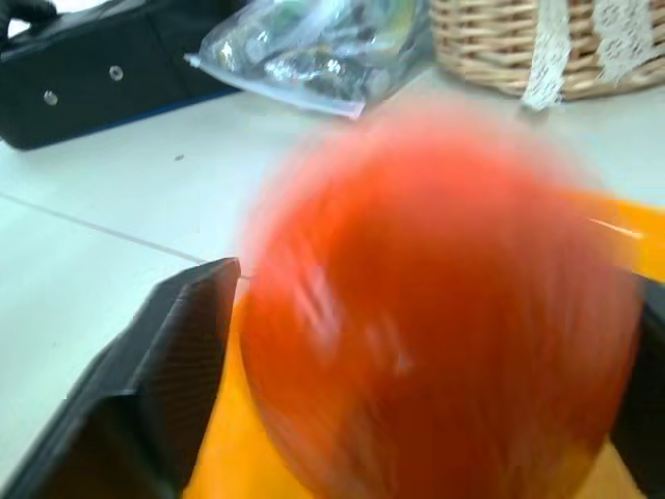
Query: Is pixel <297, 467> or is pixel <540, 38> the farther one from the camera?
Result: pixel <540, 38>
Query: From where the camera sits, does pixel <482, 36> lie nearer than pixel <218, 383>?
Result: No.
Query: Of pixel <213, 295> and pixel <594, 108>, which has the smaller depth?
Result: pixel <213, 295>
Query: Depth of pixel <100, 361> from the viewer in mm?
Result: 62
